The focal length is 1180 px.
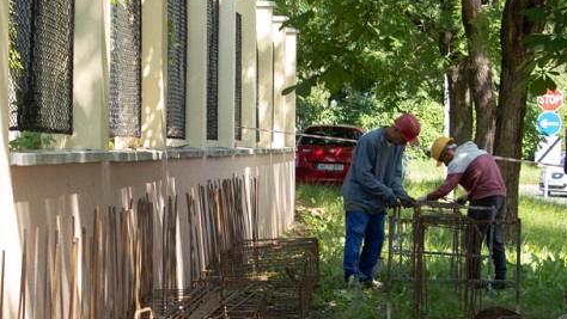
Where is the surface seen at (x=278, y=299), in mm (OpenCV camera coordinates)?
(-49, 1270, 10791)

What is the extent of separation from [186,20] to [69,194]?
17.7 feet

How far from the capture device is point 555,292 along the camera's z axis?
38.9ft

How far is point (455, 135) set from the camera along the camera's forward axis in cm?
2119

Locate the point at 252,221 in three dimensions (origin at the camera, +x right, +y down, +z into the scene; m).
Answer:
(-0.36, 0.73, 13.85)

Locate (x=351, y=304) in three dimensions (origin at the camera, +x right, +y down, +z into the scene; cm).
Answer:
(65, 138, 1137)

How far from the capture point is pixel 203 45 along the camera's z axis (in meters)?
12.5

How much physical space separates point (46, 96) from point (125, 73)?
7.69 ft

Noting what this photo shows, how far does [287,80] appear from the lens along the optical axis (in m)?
22.6

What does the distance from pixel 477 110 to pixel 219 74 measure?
4.18 metres

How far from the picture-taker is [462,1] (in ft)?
53.4

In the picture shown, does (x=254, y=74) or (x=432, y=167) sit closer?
(x=254, y=74)

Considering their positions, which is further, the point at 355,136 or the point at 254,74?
the point at 355,136

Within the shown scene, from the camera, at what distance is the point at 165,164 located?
10.1 metres

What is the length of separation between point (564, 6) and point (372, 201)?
426 centimetres

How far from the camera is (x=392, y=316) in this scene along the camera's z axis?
10.7 meters

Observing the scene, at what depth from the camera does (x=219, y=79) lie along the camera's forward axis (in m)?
14.4

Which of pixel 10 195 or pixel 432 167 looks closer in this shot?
pixel 10 195

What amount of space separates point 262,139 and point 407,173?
20.0 metres

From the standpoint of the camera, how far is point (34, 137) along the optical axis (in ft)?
23.7

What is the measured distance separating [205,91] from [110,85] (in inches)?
153

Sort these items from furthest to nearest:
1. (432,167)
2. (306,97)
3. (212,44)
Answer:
(432,167) > (212,44) > (306,97)

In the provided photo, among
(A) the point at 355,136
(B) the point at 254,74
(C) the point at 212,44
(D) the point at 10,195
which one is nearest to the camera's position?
(D) the point at 10,195
